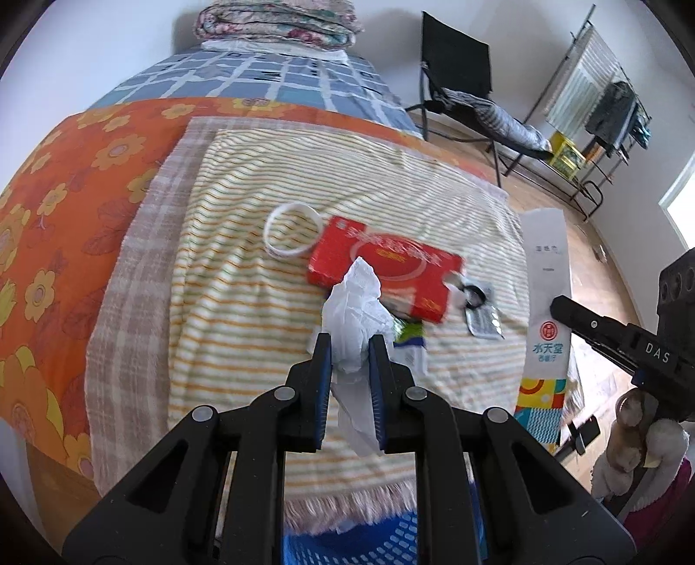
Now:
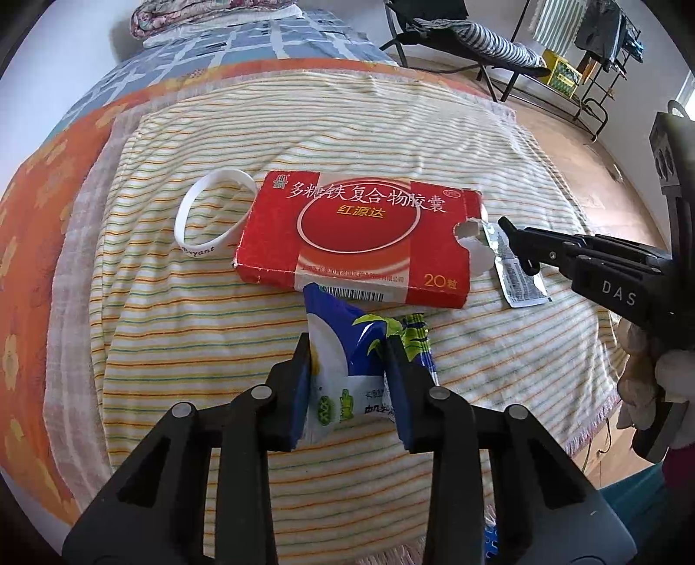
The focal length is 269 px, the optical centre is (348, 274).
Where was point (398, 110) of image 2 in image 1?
[418, 185]
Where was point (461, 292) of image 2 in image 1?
[441, 313]
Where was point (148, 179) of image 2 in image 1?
[231, 188]
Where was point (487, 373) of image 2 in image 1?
[452, 371]
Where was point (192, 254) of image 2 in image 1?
[275, 255]
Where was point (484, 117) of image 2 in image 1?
[481, 198]
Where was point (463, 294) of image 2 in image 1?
[443, 314]
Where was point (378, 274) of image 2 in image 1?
[396, 292]
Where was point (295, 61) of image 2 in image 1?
[343, 118]
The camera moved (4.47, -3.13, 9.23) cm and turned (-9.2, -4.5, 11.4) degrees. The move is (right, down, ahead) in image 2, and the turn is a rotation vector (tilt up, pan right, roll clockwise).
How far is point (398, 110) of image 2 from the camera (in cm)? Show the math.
Same point in image 1: (418, 185)
Lens distortion: too large to triangulate
Depth ~ 27.6 cm
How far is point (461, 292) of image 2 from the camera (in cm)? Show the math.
Same point in image 1: (441, 313)
Lens distortion: too large to triangulate
Depth ~ 13.9 cm
